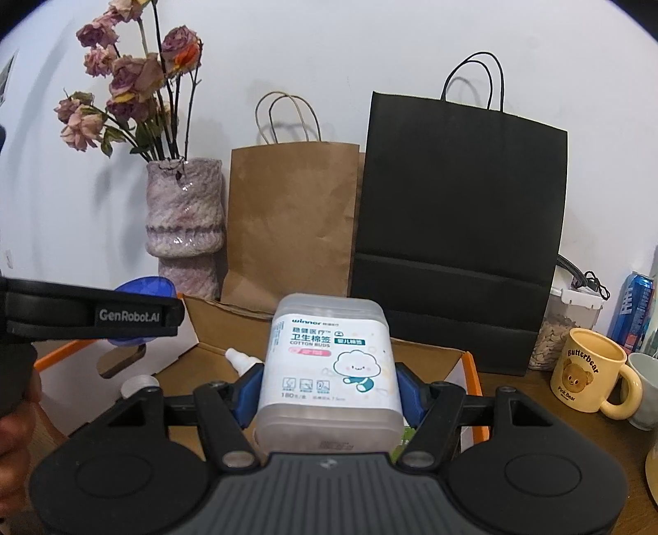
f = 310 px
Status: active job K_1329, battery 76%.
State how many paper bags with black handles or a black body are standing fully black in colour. One
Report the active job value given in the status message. The active job is K_1329.
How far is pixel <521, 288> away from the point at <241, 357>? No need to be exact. 33cm
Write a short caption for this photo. A gripper faces a plastic container on a cluttered table, with paper bags and a vase of flowers against a white wall.
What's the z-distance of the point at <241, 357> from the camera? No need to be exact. 31cm
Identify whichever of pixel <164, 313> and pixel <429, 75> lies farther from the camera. pixel <429, 75>
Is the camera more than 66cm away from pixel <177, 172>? nope
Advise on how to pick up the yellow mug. Grasp it by its handle or around its body, keeping it upright in case there is something inside.
